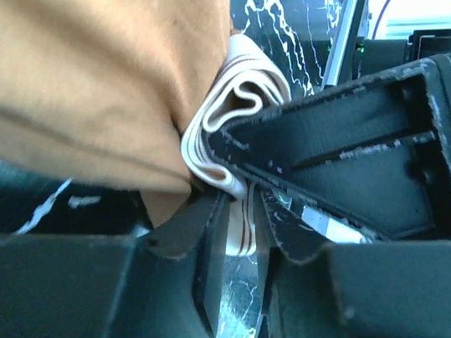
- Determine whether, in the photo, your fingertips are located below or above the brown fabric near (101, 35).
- below
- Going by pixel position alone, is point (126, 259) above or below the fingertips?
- below
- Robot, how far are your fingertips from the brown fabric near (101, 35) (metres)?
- 0.086 m
